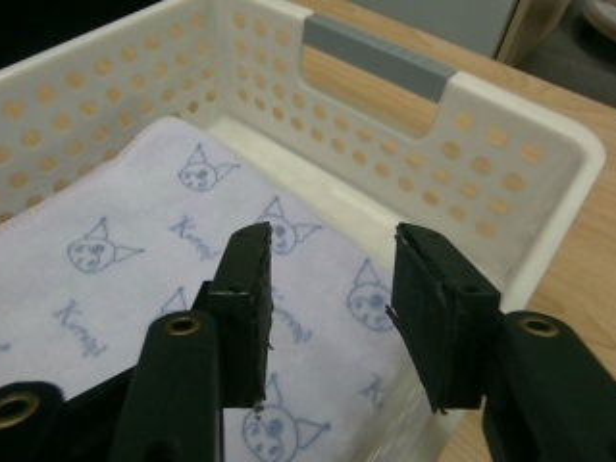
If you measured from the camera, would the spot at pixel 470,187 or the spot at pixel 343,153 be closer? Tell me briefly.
The nearer one is the spot at pixel 470,187.

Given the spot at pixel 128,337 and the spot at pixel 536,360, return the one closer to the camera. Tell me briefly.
The spot at pixel 536,360.

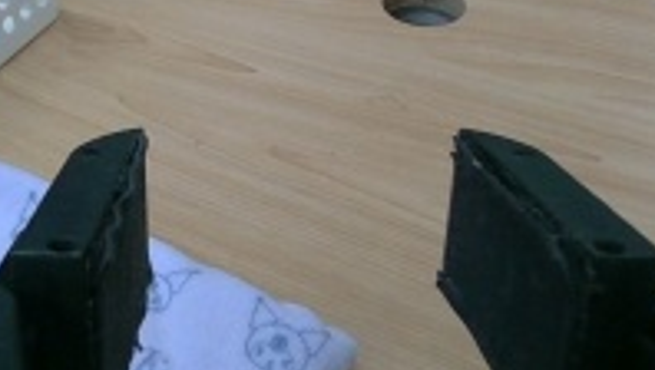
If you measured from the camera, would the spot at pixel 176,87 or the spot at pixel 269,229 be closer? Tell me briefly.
The nearer one is the spot at pixel 269,229.

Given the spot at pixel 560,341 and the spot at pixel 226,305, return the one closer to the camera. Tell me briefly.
The spot at pixel 560,341.

